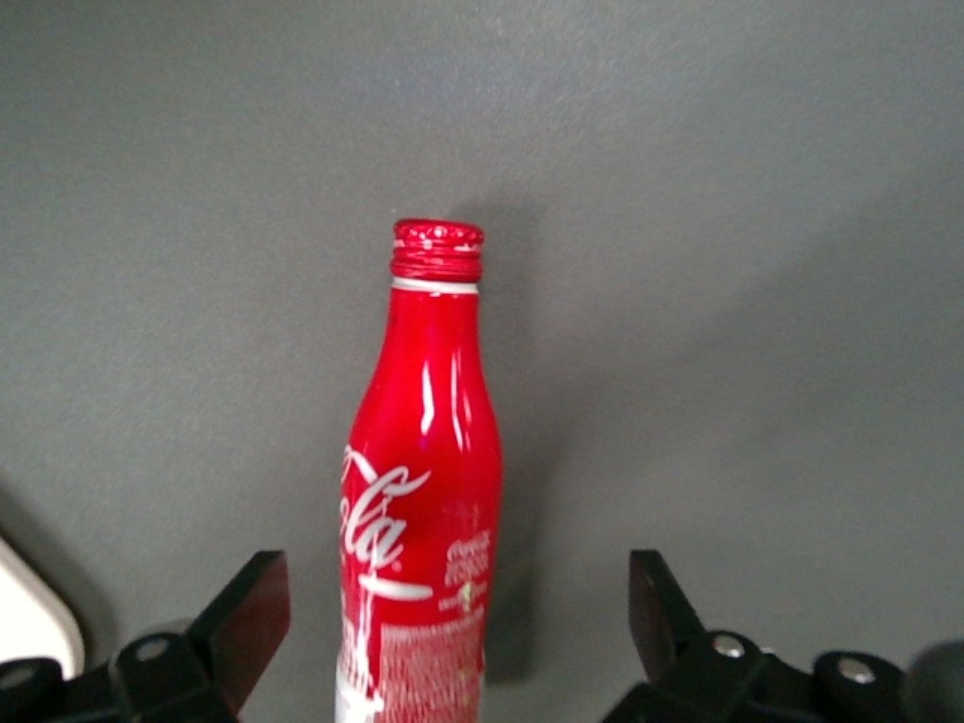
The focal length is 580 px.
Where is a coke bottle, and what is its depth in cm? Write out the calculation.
Location: (424, 452)
Edges: (343, 470), (501, 474)
Size in the image = sqrt((501 - 343)^2 + (474 - 470)^2) = 158 px
Real size: about 4.8 cm
Depth = focal length * real size / size in the image = 580 * 4.8 / 158 = 17.6 cm
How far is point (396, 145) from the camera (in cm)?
19.8
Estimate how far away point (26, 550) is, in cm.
22.3
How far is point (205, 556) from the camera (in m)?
0.222
